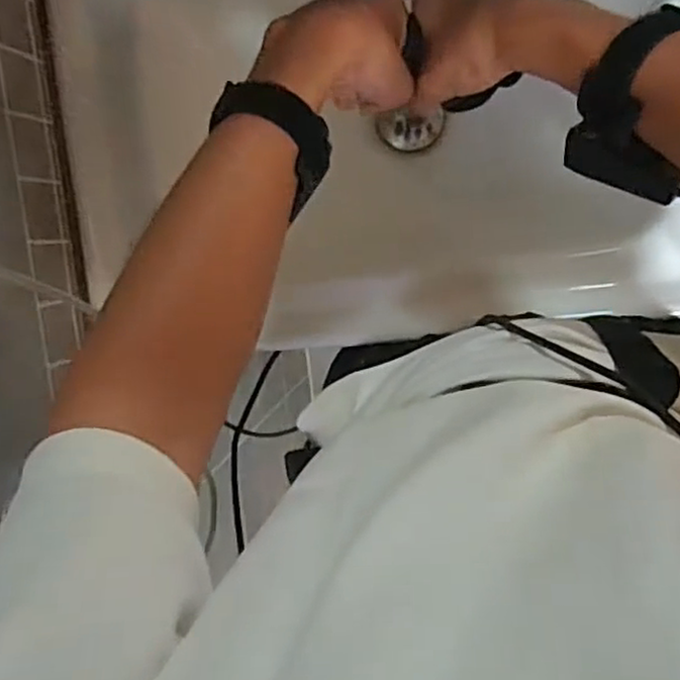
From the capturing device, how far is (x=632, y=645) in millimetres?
209

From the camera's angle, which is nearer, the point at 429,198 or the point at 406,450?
the point at 406,450

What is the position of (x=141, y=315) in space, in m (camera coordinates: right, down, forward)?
(-0.080, -0.010, 0.293)

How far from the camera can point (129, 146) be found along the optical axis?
24.81 inches

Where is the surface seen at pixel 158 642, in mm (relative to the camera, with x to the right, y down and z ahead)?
(-59, 99, 240)

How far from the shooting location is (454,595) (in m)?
0.244

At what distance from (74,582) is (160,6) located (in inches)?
20.65

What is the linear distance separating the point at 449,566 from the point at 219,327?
0.482ft

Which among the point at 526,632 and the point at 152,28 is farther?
the point at 152,28

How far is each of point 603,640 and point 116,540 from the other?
0.551 feet

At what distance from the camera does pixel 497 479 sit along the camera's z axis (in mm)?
287

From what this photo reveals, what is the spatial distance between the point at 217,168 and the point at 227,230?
0.036m

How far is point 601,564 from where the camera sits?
237 mm

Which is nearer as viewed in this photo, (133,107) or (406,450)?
(406,450)

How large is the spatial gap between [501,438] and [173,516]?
141mm

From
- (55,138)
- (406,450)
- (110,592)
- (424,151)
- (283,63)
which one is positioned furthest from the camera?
(424,151)

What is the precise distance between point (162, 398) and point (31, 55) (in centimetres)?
43.1

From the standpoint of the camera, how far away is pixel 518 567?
0.807 ft

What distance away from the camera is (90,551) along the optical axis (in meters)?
0.257

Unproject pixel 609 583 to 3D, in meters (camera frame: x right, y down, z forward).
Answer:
(0.089, 0.079, 0.229)

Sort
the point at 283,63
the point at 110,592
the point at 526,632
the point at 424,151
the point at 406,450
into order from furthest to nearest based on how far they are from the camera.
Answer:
the point at 424,151
the point at 283,63
the point at 406,450
the point at 110,592
the point at 526,632

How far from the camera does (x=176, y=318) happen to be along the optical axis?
11.99 inches

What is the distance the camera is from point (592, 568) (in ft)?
0.775
